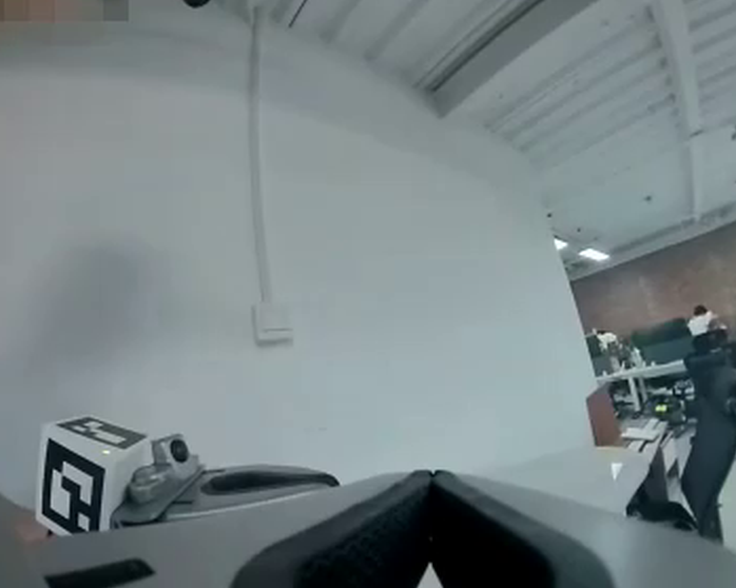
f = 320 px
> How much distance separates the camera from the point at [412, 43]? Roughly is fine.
131 cm
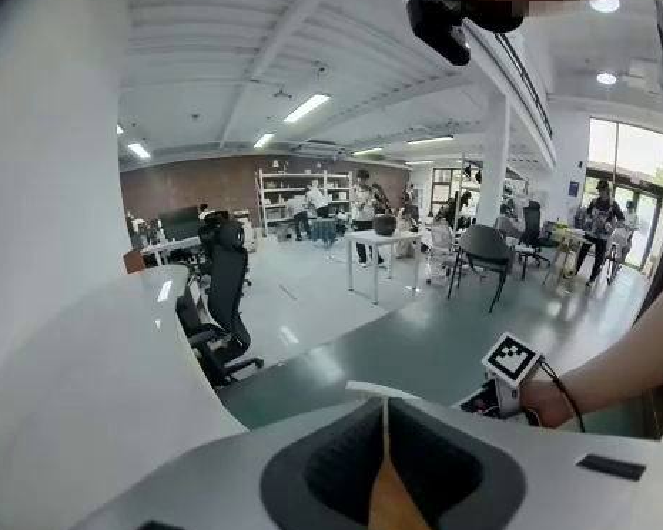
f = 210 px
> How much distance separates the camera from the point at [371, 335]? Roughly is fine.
143 cm
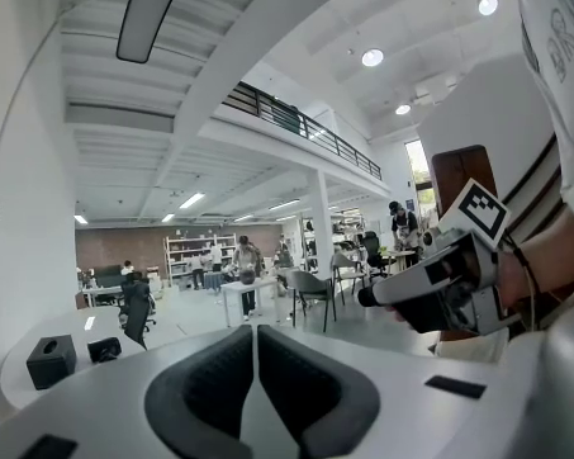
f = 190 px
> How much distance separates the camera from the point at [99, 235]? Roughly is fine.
390 cm
